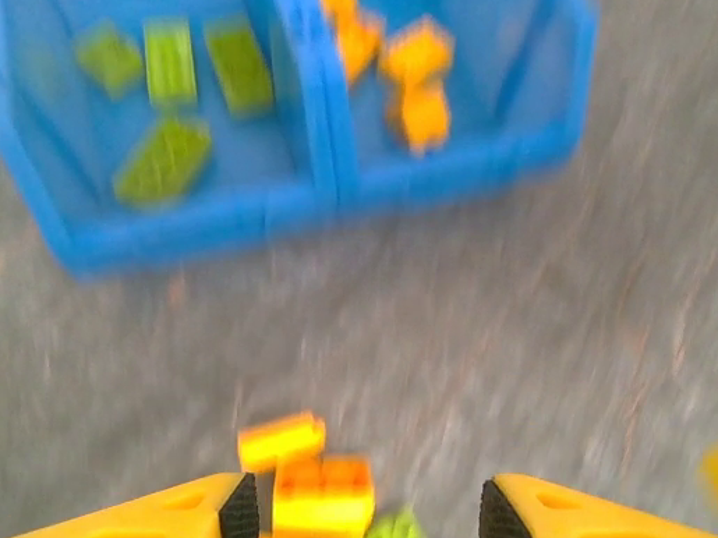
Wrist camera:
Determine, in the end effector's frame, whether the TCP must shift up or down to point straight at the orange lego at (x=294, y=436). Down.
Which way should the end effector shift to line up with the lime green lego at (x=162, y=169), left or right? Left.
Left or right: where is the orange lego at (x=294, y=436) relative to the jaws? Left.
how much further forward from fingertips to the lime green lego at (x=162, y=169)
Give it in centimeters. 26.8 cm.
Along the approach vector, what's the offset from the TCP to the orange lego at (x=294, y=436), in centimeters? 14.6 cm.
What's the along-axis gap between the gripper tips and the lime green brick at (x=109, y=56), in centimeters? 33.3 cm.
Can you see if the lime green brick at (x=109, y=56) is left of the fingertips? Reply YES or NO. YES.
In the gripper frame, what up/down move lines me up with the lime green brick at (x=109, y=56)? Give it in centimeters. Up 5.7 cm.
